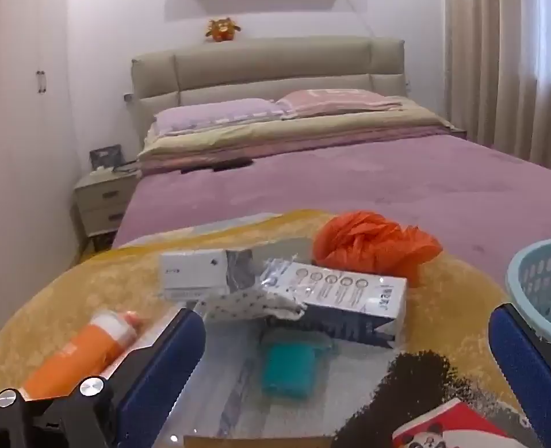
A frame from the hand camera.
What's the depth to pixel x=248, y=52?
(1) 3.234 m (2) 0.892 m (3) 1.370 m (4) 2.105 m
4
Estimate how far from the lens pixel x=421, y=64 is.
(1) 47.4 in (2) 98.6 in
2
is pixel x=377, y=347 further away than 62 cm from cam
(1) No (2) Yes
1
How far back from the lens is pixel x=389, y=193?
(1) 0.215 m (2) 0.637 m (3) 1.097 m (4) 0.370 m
3
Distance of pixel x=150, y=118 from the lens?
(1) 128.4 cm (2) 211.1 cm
2
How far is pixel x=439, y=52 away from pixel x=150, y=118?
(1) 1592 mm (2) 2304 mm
2
